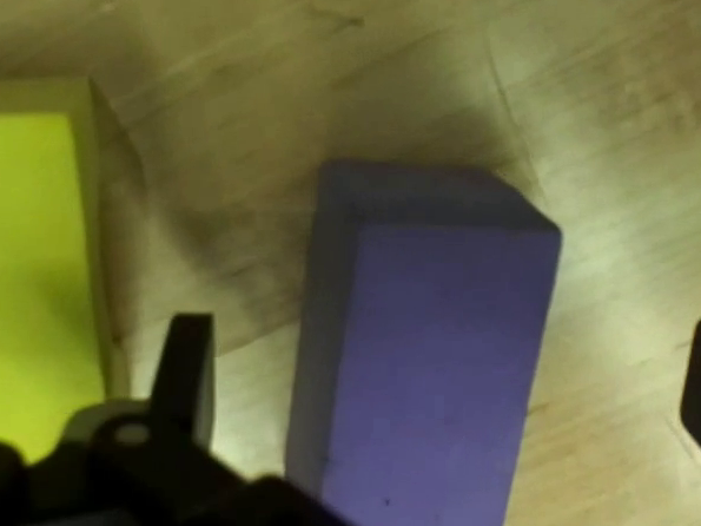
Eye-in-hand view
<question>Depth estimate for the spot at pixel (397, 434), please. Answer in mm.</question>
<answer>162mm</answer>
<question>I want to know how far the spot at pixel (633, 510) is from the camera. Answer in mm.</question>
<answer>226mm</answer>
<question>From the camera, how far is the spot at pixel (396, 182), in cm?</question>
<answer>16.6cm</answer>
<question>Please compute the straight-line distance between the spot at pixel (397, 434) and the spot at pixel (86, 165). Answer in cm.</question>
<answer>7.4cm</answer>
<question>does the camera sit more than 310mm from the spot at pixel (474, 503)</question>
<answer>no</answer>
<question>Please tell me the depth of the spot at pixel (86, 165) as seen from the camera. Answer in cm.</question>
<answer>14.2cm</answer>
